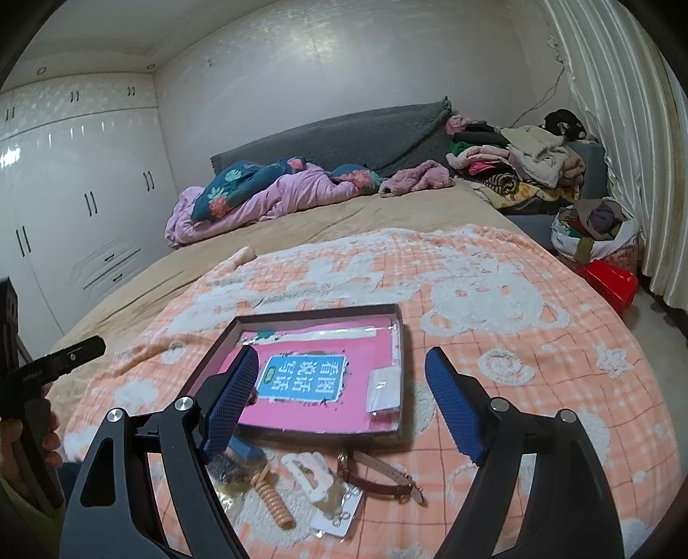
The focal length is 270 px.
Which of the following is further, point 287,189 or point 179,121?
point 179,121

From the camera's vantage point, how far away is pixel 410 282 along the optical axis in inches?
21.01

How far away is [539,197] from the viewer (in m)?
1.20

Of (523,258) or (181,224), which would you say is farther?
(181,224)

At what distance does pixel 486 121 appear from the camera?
1.62 m

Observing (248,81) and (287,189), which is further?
(248,81)

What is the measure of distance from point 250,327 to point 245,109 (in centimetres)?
242.4

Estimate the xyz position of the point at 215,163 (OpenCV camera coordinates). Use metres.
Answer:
(-1.236, -1.165, 2.178)

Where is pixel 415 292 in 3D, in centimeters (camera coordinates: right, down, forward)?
(14.1, 1.9, 49.5)

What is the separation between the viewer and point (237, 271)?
2.683ft

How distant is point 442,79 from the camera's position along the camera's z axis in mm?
1571

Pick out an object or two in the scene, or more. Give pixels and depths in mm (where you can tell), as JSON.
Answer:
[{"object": "pink book", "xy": [301, 409], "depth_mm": 304}, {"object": "brown strap watch", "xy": [379, 475], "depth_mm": 210}, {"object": "cream hair clip", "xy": [310, 473], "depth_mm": 203}, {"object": "white packet", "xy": [383, 389], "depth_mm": 283}, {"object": "peach spiral hair tie", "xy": [273, 499]}]

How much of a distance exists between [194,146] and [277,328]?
2767 mm

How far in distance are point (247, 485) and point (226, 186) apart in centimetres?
162.9

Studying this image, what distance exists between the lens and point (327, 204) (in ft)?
5.03

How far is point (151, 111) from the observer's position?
1.94 meters

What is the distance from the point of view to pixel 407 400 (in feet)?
0.93

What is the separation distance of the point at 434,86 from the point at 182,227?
2211 mm
